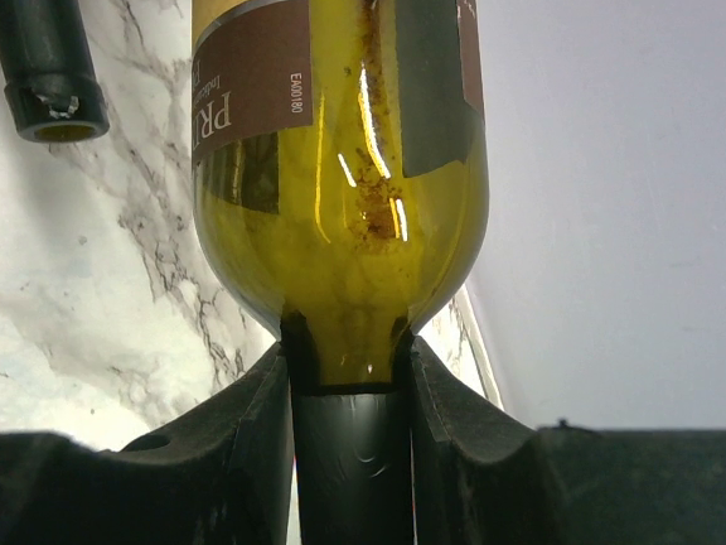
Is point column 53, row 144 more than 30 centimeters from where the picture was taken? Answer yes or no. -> No
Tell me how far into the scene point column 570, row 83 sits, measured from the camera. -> Approximately 32.3 centimeters
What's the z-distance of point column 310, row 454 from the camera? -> Approximately 10.8 centimeters
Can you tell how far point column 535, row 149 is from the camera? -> Approximately 35.8 centimeters
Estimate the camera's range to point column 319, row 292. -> Approximately 10.3 centimeters
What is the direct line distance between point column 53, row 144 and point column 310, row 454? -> Approximately 22.5 centimeters
